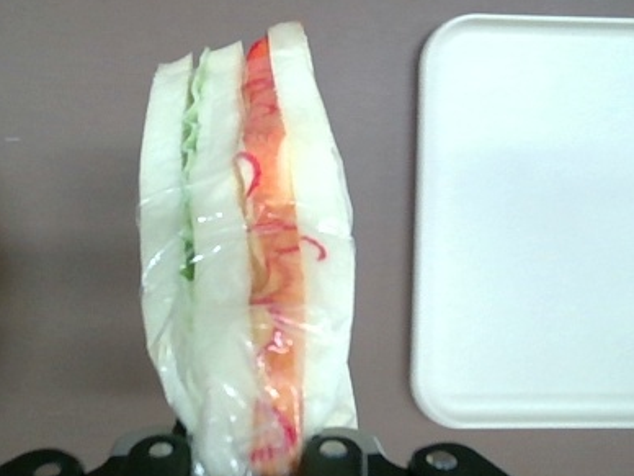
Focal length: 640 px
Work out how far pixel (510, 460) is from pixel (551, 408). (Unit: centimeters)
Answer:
4.5 cm.
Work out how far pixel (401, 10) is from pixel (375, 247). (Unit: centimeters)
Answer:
15.4 cm.
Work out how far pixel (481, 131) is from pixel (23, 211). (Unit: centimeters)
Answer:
30.1 cm.
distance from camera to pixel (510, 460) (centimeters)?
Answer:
44.1 cm.
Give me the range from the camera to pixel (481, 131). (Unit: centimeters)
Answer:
40.9 cm.
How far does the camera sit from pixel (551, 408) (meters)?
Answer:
0.435 m.
